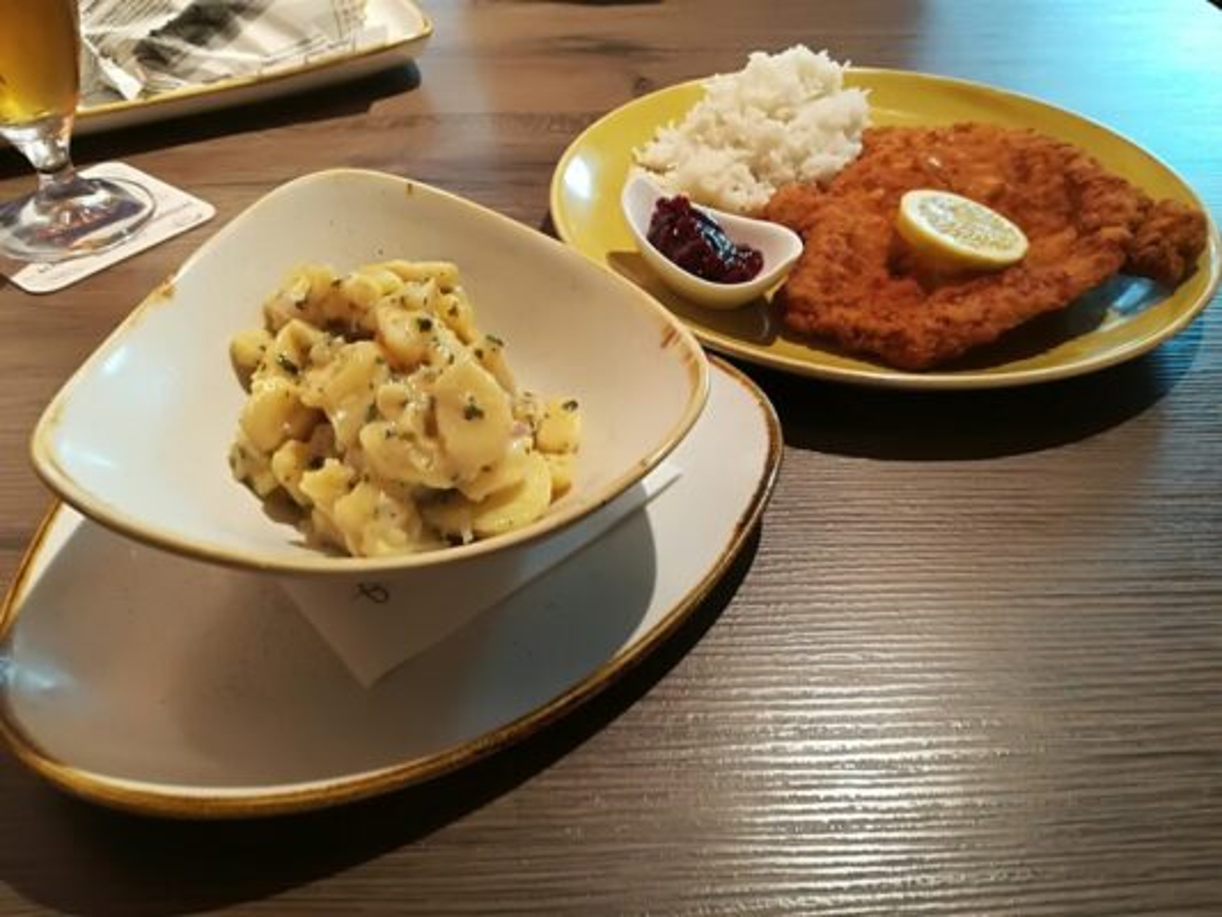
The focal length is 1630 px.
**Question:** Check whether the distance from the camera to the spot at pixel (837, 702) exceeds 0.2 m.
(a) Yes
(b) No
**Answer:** (a) Yes

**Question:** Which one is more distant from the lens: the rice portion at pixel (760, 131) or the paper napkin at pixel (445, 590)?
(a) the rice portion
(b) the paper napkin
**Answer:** (a) the rice portion

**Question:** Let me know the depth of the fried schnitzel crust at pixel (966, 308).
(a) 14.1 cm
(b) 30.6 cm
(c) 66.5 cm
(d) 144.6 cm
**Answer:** (c) 66.5 cm

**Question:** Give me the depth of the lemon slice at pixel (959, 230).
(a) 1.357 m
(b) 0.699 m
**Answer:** (b) 0.699 m

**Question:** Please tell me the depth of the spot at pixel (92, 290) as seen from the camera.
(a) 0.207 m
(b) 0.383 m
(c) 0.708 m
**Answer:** (c) 0.708 m

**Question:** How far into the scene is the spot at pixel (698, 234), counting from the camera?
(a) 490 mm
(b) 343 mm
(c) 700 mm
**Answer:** (c) 700 mm

